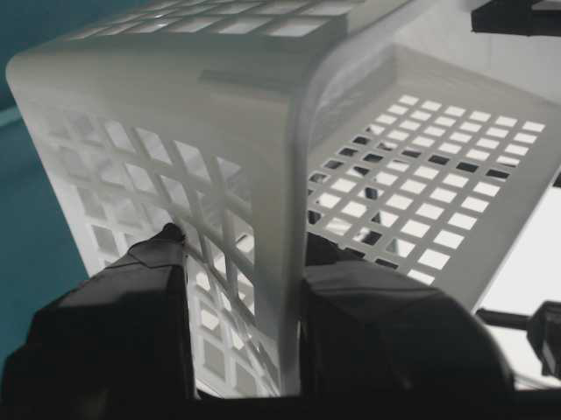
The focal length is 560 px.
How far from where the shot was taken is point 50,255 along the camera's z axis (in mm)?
602

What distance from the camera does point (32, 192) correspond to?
57.4cm

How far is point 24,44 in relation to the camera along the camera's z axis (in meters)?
0.535

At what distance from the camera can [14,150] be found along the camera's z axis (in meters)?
0.548

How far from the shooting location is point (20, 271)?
578 mm

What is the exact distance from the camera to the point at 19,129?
549mm

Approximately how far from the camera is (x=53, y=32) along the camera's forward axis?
547 millimetres

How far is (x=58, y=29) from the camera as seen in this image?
1.801 ft
